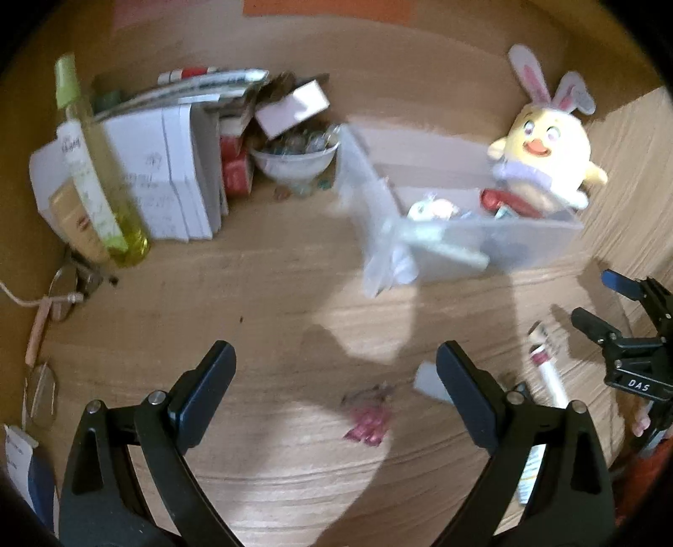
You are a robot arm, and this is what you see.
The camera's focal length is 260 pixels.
- pixel (250,425) range from camera (inches): 5.3
- proximity winner pixel (280,330) vs pixel (260,195): pixel (280,330)
- pixel (178,236) range from camera (inches): 8.7
- estimated 3D distance, pixel (159,365) to pixel (250,425) (inches): 3.3
- distance camera to pixel (159,365) (inches): 5.9
